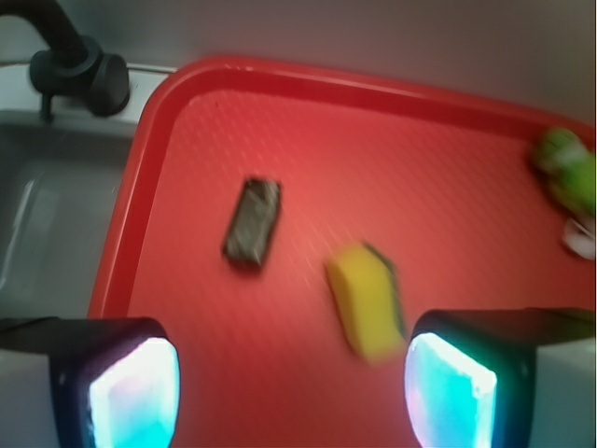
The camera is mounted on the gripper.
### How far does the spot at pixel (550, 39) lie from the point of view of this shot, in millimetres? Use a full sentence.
The camera is separated from the spot at pixel (550, 39) by 172 mm.

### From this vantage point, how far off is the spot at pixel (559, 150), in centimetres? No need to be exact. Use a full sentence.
The camera sees the spot at pixel (559, 150) at a depth of 20 cm.

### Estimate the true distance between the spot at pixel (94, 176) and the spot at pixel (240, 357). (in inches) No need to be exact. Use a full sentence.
The distance of the spot at pixel (94, 176) from the spot at pixel (240, 357) is about 8 in.

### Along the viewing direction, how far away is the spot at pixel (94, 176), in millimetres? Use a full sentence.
In camera coordinates, the spot at pixel (94, 176) has a depth of 263 mm.

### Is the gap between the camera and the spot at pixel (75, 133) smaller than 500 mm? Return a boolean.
True

